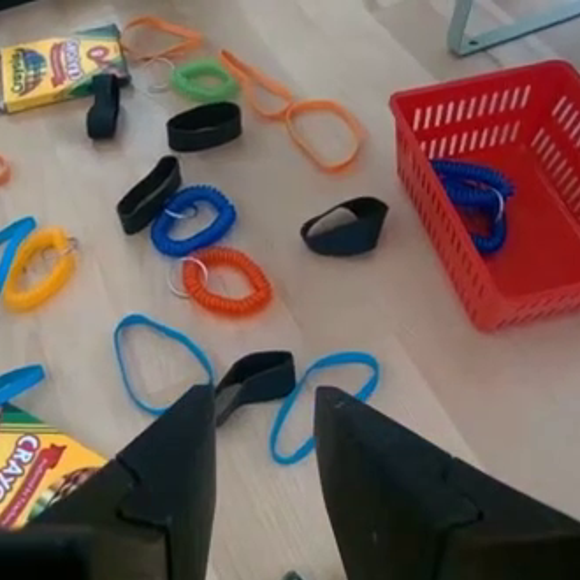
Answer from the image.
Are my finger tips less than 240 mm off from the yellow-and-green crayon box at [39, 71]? No
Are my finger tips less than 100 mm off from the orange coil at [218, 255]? No
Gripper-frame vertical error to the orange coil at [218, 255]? Down 35 mm
